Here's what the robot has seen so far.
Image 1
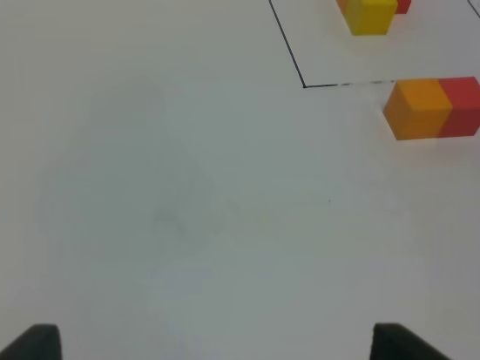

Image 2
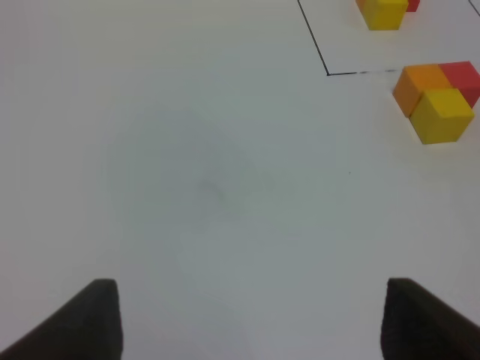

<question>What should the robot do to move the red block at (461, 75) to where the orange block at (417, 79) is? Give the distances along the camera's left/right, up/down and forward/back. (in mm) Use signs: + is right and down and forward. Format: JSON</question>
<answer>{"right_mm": -48, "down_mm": 4, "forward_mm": -1}</answer>
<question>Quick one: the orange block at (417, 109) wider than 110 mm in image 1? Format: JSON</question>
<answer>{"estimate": false}</answer>
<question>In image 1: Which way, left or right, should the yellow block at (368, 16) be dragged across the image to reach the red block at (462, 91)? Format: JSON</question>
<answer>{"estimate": "right"}</answer>
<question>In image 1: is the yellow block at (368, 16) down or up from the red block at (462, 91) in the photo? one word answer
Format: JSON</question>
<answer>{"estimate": "up"}</answer>
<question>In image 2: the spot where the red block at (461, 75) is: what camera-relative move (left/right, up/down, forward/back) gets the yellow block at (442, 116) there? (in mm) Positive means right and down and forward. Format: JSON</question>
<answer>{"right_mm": 36, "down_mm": -48, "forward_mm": 35}</answer>
